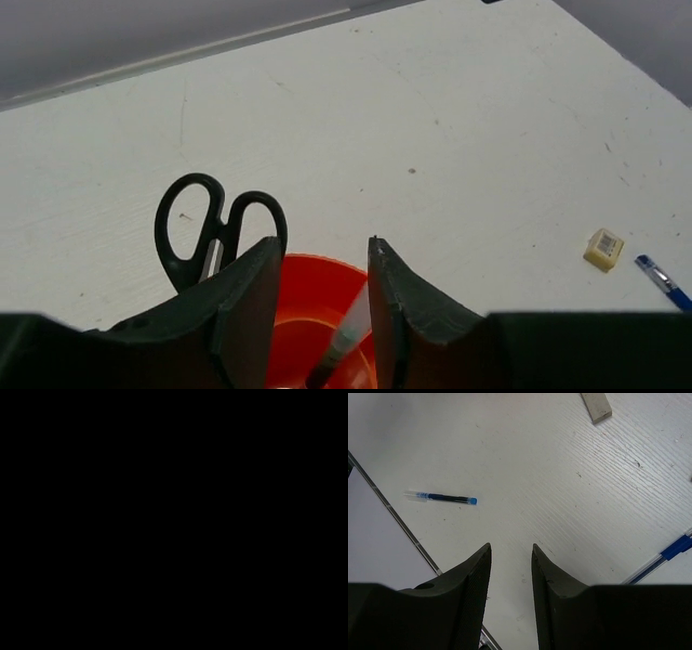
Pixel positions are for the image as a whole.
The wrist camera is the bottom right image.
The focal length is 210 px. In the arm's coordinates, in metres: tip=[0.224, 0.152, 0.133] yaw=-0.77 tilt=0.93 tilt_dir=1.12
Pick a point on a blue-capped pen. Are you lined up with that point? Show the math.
Blue-capped pen: at (665, 556)
Where the gripper would land if lowered vertically: (553, 536)
Error right in the picture: about 0.117 m
Error up in the picture: about -0.017 m
Picture right, in the arm's axes = (cos(yaw), sin(yaw)) = (cos(-0.77), sin(-0.77)) = (0.718, -0.696)
Picture up, in the arm's axes = (-sin(yaw), cos(yaw)) = (0.696, 0.718)
Move = error right * picture right + error up * picture up = 0.117 * (0.718, -0.696) + (-0.017) * (0.696, 0.718) = (0.072, -0.094) m
Goal = tip + move = (0.224, 0.152) + (0.072, -0.094) = (0.296, 0.058) m
Length of the move = sqrt(0.072^2 + (-0.094)^2) = 0.118 m
Lined up (within 0.02 m)? 0.118 >= 0.02, so no
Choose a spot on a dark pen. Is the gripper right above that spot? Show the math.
Dark pen: at (442, 497)
Where the gripper would land if lowered vertically: (553, 536)
Error right in the picture: about -0.175 m
Error up in the picture: about 0.055 m
Picture right, in the arm's axes = (cos(yaw), sin(yaw)) = (cos(-0.77), sin(-0.77)) = (0.718, -0.696)
Picture up, in the arm's axes = (-sin(yaw), cos(yaw)) = (0.696, 0.718)
Move = error right * picture right + error up * picture up = -0.175 * (0.718, -0.696) + 0.055 * (0.696, 0.718) = (-0.087, 0.161) m
Goal = tip + move = (0.224, 0.152) + (-0.087, 0.161) = (0.137, 0.313) m
Length of the move = sqrt((-0.087)^2 + 0.161^2) = 0.183 m
Lined up (within 0.02 m)? 0.183 >= 0.02, so no
